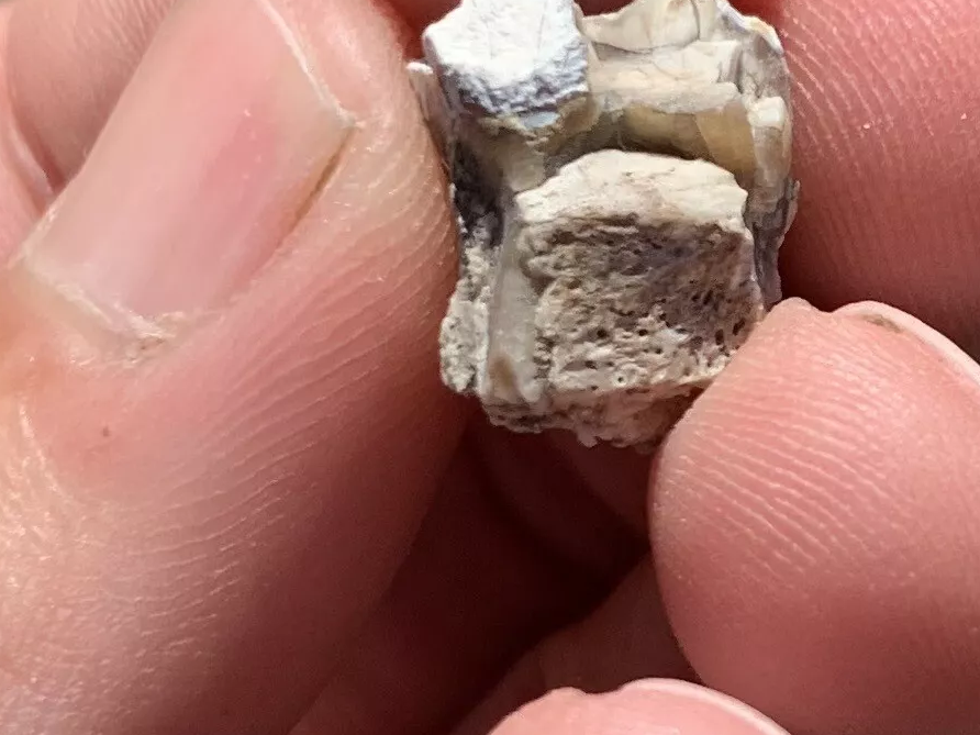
required jaw opening for the fossil bone fragment = 1.3 centimetres.
the fossil bone fragment depth (from camera) = 9.2 centimetres.
